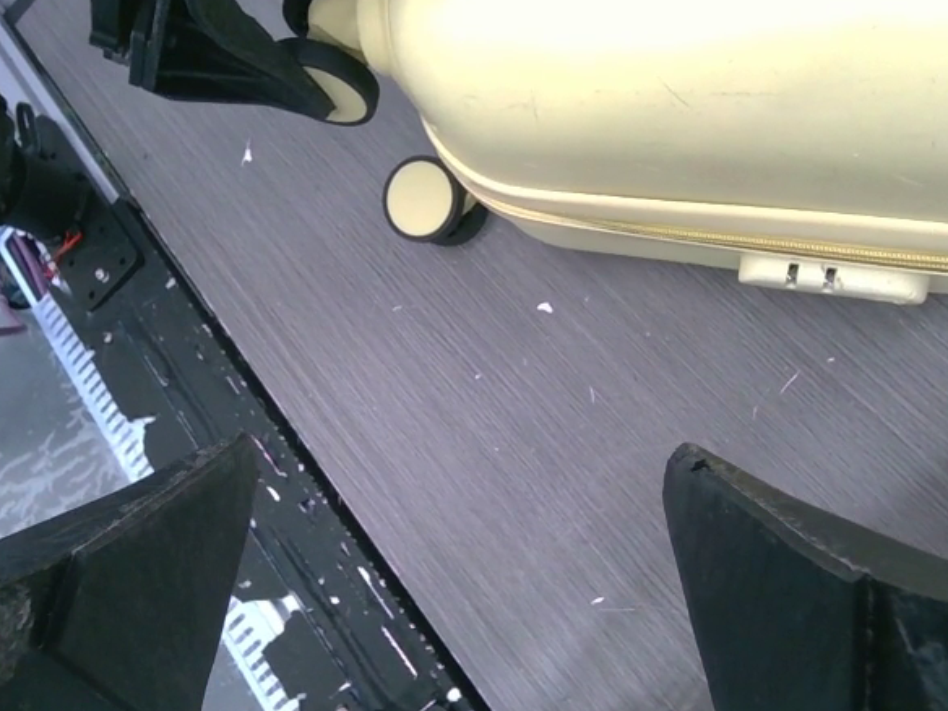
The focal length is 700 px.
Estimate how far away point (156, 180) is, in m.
0.588
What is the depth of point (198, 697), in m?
0.121
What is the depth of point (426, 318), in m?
0.486
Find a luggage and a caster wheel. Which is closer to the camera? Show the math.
Luggage: at (849, 137), depth ≈ 23.0 cm
Caster wheel: at (434, 215), depth ≈ 43.9 cm
Compare the depths: 23.0 < 43.9
Closer to the camera: luggage
